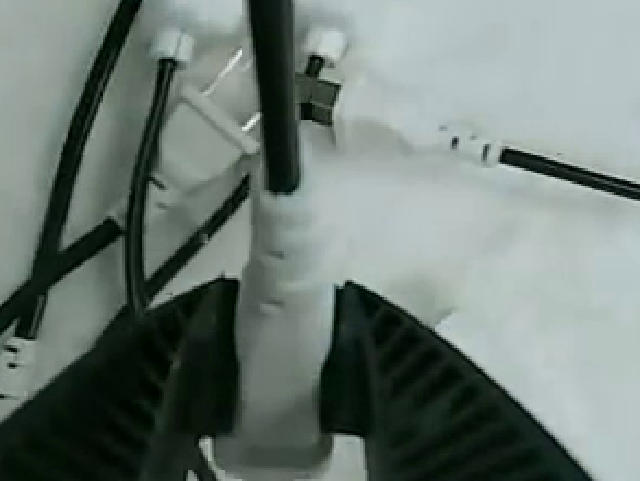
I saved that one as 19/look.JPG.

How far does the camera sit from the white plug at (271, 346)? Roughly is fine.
The camera sees the white plug at (271, 346) at a depth of 123 mm.

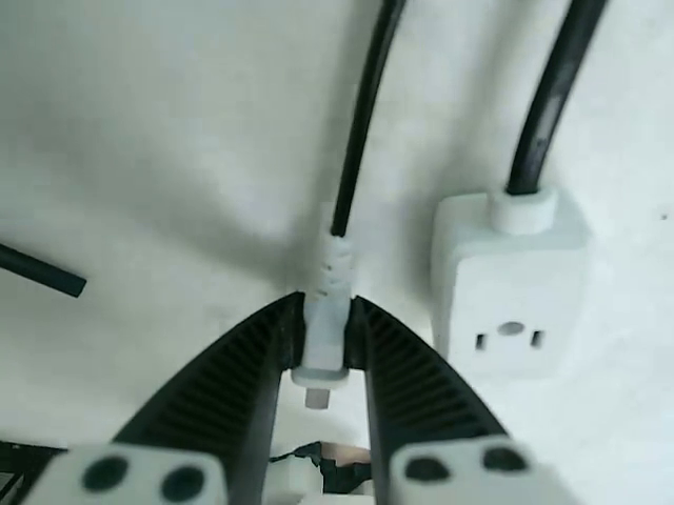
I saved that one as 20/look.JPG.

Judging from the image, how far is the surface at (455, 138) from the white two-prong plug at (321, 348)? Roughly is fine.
The 3D distance between the surface at (455, 138) and the white two-prong plug at (321, 348) comes to 61 mm.

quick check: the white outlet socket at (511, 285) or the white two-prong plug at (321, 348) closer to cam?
The nearer to the camera, of the white outlet socket at (511, 285) and the white two-prong plug at (321, 348), is the white outlet socket.

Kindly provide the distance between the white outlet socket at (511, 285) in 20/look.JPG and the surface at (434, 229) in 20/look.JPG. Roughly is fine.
The direct distance between the white outlet socket at (511, 285) in 20/look.JPG and the surface at (434, 229) in 20/look.JPG works out to 22 mm.

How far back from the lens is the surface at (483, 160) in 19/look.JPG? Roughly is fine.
The range from the camera to the surface at (483, 160) in 19/look.JPG is 244 mm.

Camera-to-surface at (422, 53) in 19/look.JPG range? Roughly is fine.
Seen from the camera, the surface at (422, 53) in 19/look.JPG lies at a depth of 259 mm.

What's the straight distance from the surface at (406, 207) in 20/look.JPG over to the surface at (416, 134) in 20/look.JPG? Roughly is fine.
The Euclidean distance from the surface at (406, 207) in 20/look.JPG to the surface at (416, 134) in 20/look.JPG measures 20 mm.

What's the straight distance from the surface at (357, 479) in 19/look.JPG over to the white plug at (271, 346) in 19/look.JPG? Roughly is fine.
The surface at (357, 479) in 19/look.JPG and the white plug at (271, 346) in 19/look.JPG sit about 114 mm from each other.

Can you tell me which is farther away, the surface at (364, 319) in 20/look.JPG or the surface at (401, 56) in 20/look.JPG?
Checking the surface at (364, 319) in 20/look.JPG against the surface at (401, 56) in 20/look.JPG, the farther from the camera turns out to be the surface at (364, 319) in 20/look.JPG.

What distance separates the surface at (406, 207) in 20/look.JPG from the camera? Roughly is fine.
From the lens, the surface at (406, 207) in 20/look.JPG is about 109 mm away.

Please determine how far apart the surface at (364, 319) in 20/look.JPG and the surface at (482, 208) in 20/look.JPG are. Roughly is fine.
The actual distance between the surface at (364, 319) in 20/look.JPG and the surface at (482, 208) in 20/look.JPG is close to 39 mm.

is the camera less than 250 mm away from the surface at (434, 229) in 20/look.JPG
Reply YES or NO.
YES

